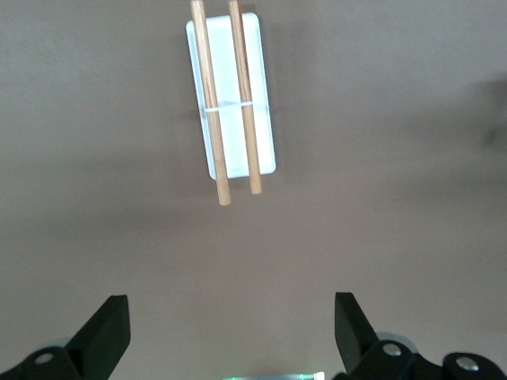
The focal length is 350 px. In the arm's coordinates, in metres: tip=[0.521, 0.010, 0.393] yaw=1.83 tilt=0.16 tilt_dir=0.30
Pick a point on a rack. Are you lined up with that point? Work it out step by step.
Rack: at (231, 97)
Spot straight below the gripper: (246, 161)
Offset right in the picture ≈ -0.021 m
Offset up in the picture ≈ 0.079 m
Picture right, in the arm's axes = (cos(yaw), sin(yaw)) = (cos(1.83), sin(1.83)) = (-0.256, 0.967)
Picture up, in the arm's axes = (-sin(yaw), cos(yaw)) = (-0.967, -0.256)
Move = offset right × picture right + offset up × picture up = -0.021 × (-0.256, 0.967) + 0.079 × (-0.967, -0.256) = (-0.071, -0.041) m
New position = tip + move = (0.521, 0.010) + (-0.071, -0.041) = (0.450, -0.031) m
Distance to move = √((-0.071)² + (-0.041)²) = 0.082 m
Lined up (within 0.02 m)? 0.082 ≥ 0.02, so no
